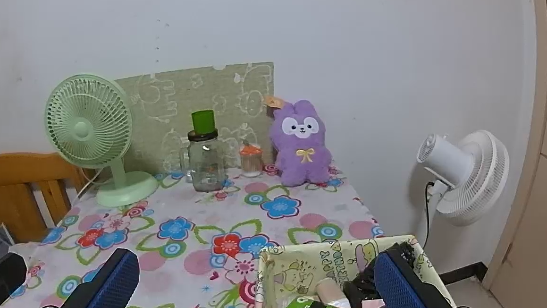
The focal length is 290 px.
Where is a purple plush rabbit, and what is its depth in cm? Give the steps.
Location: (296, 132)
Edges: (277, 149), (324, 138)
Span in pixels = √((324 - 277)² + (149 - 138)²) = 48 px
Actual span ≈ 12.0 cm
Distance from the camera = focal length · actual span / span in pixels = 290 · 12.0 / 48 = 72.5 cm
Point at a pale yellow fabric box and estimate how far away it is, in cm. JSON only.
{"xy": [293, 269], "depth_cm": 33.9}
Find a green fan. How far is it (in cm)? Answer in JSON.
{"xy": [88, 113], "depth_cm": 52.4}
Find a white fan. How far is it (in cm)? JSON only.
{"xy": [471, 171], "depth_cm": 64.2}
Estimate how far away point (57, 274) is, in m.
0.422
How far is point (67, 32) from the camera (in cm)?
64.2
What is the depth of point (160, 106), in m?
0.758
